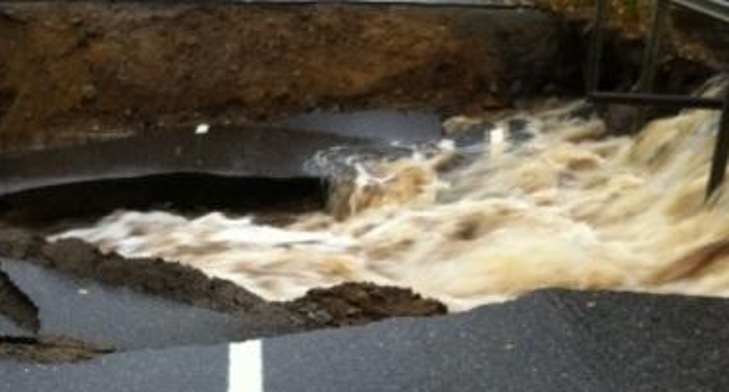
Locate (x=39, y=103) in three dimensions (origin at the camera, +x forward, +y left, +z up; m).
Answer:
(12.06, 3.28, 0.93)

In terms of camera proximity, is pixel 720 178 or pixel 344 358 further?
pixel 720 178

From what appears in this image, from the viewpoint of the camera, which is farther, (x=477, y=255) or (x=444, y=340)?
(x=477, y=255)

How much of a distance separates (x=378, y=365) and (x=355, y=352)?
0.58 ft

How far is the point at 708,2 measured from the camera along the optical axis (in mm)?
8432

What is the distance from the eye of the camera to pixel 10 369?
4813 millimetres

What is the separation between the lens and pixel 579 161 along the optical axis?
32.9 ft

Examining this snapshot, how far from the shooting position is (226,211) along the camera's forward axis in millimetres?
10452

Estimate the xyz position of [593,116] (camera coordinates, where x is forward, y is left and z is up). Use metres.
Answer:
(11.24, -2.08, 0.73)

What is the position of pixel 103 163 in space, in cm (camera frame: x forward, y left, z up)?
(1108, 241, 30)

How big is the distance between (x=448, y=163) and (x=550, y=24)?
3.26 meters

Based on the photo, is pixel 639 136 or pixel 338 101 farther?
pixel 338 101

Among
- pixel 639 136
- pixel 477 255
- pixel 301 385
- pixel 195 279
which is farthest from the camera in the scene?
pixel 639 136

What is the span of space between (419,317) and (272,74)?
7109 millimetres

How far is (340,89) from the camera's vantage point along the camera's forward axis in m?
12.4

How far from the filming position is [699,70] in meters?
11.3

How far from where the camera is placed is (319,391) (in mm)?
4644

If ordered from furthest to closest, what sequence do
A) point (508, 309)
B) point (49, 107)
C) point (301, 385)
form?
point (49, 107), point (508, 309), point (301, 385)

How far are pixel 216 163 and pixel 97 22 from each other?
2878mm

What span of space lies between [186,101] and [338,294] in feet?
20.0

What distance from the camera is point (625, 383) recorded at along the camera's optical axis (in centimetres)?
472

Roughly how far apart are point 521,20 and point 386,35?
1.49m

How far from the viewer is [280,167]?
10.8 metres
